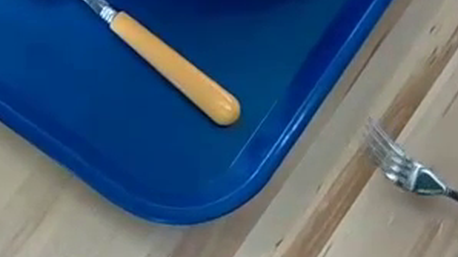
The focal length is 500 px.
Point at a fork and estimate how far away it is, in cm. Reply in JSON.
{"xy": [409, 174], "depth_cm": 32.8}
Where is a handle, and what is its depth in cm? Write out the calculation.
Position in the image: (208, 96)
Endpoints: (117, 14), (235, 119)
Span in the image = √((235 − 117)² + (119 − 14)²) = 158 px
Real span ≈ 9.8 cm
Depth = focal length × real span / span in the image = 500 × 9.8 / 158 = 31.0 cm
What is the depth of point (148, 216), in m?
0.292
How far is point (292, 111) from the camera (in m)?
0.310
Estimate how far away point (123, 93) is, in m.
0.315
